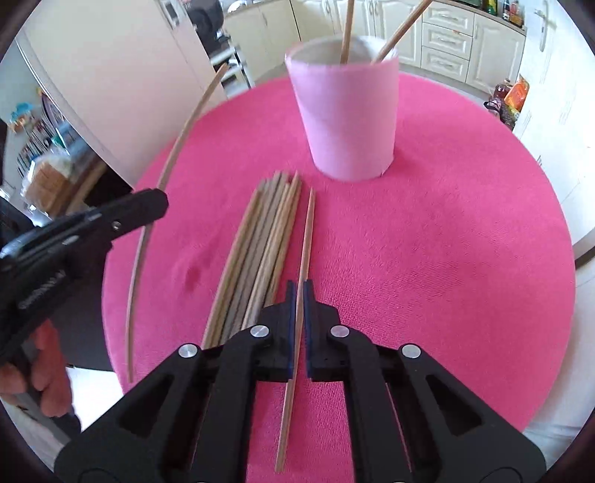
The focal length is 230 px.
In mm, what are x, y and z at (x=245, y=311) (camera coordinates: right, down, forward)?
(-40, 60, 157)

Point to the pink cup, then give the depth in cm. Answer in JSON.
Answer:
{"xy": [346, 119], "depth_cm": 13.5}

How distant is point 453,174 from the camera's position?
177mm

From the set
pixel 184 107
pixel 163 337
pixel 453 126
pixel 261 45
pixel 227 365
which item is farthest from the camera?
pixel 261 45

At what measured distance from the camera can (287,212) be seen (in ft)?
0.626

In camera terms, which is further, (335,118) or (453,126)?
(453,126)

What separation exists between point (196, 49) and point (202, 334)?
48.0cm

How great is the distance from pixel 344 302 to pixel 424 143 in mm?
178

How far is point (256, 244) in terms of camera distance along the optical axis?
0.597 ft

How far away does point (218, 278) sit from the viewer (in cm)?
17.9

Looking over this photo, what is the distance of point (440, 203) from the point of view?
6.61 inches

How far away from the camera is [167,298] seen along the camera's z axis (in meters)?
0.179

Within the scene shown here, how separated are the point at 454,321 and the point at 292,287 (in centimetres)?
11.9

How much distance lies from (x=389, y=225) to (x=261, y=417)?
17.4 cm

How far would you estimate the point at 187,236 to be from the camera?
0.675ft

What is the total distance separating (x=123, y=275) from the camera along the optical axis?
203mm

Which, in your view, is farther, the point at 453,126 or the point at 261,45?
the point at 261,45

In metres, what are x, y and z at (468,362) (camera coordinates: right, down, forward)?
(0.119, 0.094, 0.108)

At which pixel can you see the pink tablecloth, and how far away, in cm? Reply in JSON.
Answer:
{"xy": [446, 242], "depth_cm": 15.3}
